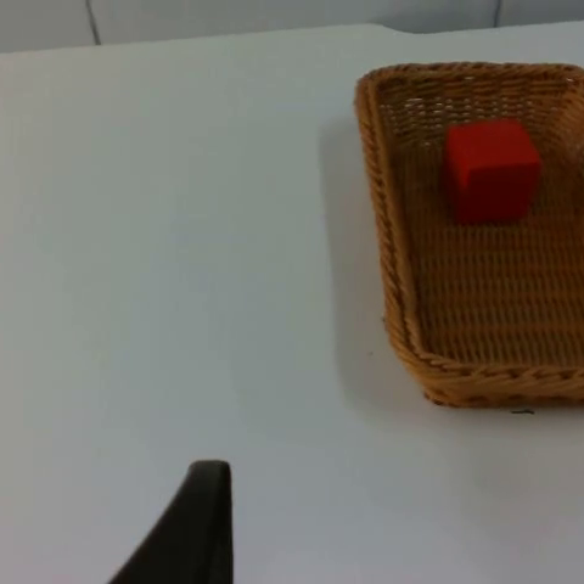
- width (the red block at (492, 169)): 6.3cm
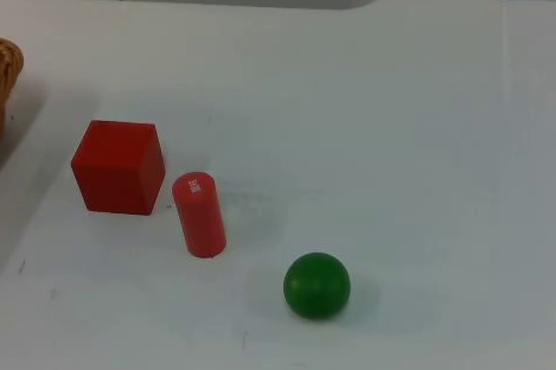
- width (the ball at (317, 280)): 4.2cm
